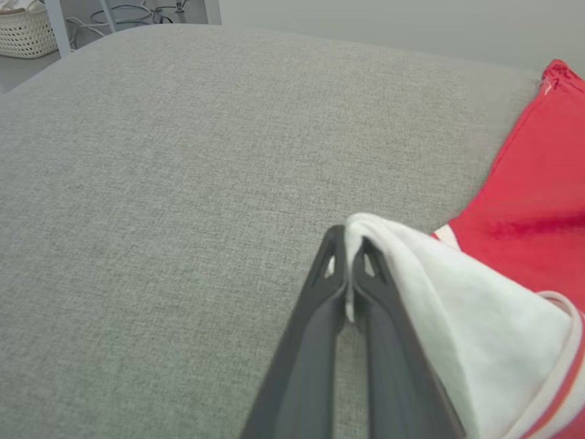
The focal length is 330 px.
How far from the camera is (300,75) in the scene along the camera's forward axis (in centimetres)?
29.8

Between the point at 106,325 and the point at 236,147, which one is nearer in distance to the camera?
the point at 106,325

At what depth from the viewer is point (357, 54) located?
0.338 meters

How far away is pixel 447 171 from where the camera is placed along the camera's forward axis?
21.0cm

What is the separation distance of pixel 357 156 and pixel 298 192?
0.172 ft

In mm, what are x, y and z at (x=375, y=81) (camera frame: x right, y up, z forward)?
(76, 127, 292)

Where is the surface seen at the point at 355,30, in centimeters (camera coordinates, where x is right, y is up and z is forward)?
(11.6, 35.1, 58.6)

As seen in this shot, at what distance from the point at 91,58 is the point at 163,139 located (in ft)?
0.620

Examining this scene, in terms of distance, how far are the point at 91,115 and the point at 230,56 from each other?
137 mm

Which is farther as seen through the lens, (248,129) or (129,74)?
(129,74)

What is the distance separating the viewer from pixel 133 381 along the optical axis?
14.8 centimetres

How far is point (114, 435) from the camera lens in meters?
0.137

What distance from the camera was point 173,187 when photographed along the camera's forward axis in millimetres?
211

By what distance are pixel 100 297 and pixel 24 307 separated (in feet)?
0.116

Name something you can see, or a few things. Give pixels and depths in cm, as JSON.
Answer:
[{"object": "pale woven basket", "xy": [7, 25], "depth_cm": 104.8}]

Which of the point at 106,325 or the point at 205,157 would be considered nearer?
the point at 106,325

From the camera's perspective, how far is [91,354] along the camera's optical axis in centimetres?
15.5

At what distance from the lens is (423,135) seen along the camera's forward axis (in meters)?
0.235
